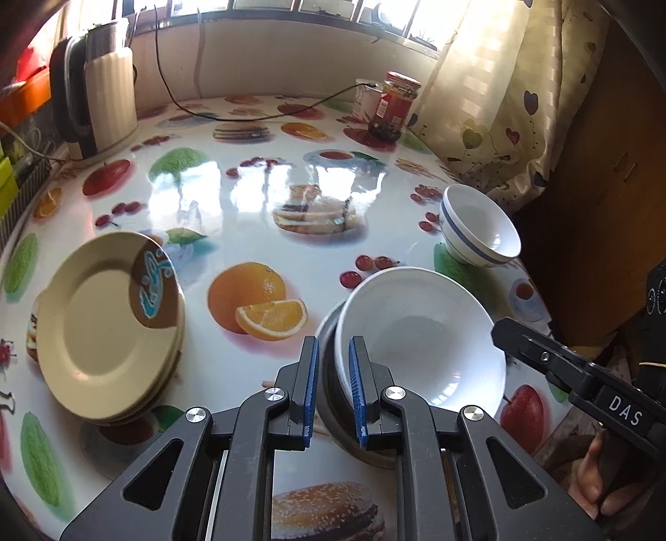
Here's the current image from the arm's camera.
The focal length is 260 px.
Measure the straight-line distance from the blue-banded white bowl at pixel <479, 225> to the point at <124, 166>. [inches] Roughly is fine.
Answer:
19 in
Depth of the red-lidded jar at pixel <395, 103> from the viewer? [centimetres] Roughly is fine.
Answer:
36 cm
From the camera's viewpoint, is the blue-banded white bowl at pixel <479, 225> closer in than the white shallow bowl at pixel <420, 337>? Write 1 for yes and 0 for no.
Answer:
0
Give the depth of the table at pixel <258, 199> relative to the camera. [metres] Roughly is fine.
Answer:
0.26 m
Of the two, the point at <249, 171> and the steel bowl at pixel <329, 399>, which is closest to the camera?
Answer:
the steel bowl at pixel <329, 399>
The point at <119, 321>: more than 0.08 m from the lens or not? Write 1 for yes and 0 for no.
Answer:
1
